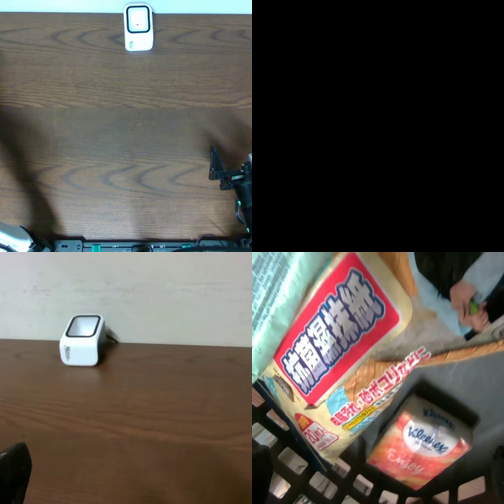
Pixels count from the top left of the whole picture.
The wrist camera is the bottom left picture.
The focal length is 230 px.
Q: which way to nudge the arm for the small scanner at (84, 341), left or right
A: Left
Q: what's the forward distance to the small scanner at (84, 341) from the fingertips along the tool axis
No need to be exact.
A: 16 in
